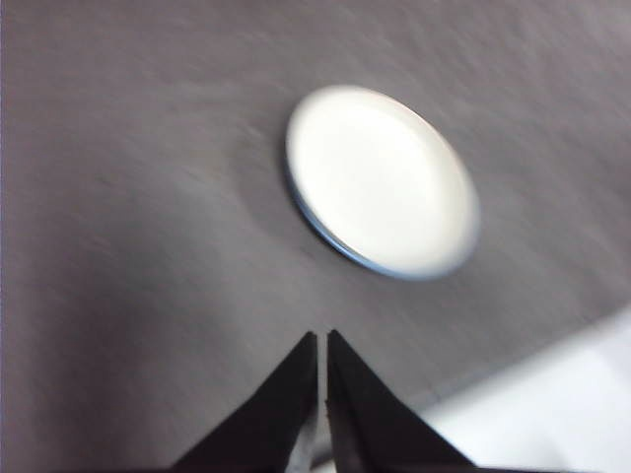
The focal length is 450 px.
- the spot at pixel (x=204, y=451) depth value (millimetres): 71
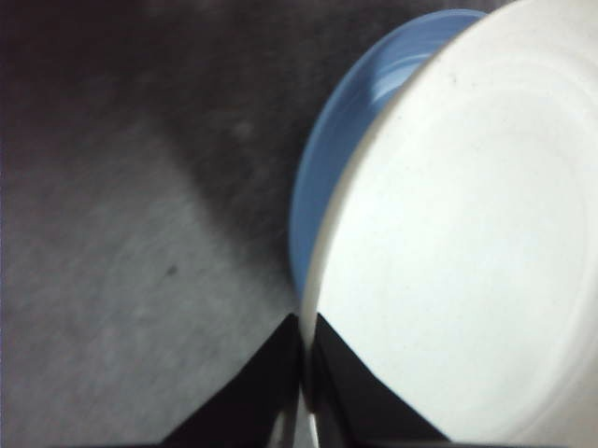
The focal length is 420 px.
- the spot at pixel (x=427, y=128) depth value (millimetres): 122
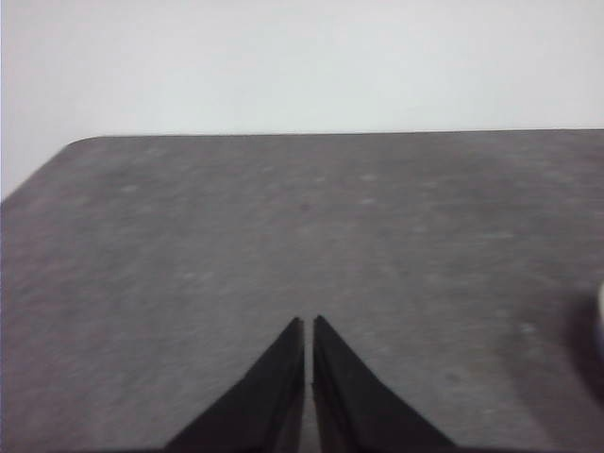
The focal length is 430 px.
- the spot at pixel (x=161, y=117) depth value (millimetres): 694
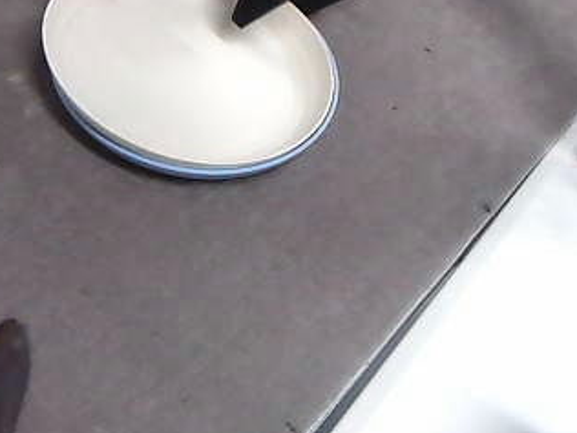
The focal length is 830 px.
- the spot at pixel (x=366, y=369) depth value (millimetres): 500
